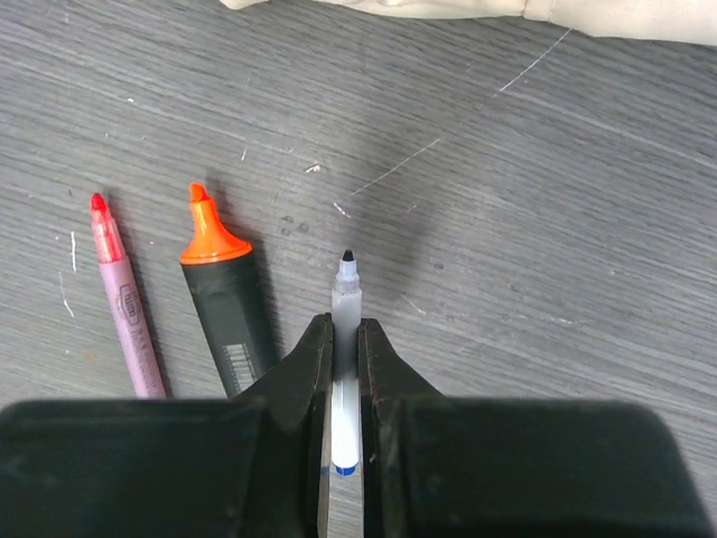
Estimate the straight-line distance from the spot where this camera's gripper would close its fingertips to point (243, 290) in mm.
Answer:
42

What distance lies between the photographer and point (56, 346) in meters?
0.193

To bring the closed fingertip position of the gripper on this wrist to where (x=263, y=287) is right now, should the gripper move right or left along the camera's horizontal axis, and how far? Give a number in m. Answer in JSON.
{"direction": "left", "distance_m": 0.033}

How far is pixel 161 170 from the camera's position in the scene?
0.163 metres

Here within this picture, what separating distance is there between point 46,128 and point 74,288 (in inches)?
2.51

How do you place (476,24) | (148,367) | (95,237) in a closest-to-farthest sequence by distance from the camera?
(476,24)
(95,237)
(148,367)

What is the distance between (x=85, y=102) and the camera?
15.5 centimetres

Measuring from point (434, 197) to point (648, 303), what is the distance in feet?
0.312

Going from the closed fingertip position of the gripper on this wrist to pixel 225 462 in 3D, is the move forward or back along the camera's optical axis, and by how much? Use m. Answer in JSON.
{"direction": "back", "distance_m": 0.114}

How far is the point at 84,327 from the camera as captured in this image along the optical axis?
18.9cm

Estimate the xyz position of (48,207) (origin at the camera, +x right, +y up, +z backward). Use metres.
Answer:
(-0.119, 0.026, -0.170)

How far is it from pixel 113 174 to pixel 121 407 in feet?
0.510

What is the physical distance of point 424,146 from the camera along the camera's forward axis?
15.4cm

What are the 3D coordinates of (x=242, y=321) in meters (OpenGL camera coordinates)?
(-0.042, -0.018, -0.166)

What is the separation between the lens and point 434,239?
0.166 meters

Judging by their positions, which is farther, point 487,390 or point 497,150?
point 487,390

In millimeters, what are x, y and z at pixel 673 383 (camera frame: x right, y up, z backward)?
(135, -46, -183)

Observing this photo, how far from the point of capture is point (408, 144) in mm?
154

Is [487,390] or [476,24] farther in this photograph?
[487,390]

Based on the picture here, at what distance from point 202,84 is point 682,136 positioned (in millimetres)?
165

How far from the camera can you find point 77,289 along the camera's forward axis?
182 millimetres

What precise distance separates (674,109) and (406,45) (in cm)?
9.2

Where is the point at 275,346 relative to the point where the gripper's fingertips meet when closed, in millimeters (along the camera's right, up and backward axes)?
(-30, -12, -33)

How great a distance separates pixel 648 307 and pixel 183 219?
185 mm

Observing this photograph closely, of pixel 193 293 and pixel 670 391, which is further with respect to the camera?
pixel 670 391

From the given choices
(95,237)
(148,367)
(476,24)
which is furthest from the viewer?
(148,367)

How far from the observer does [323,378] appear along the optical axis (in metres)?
0.093
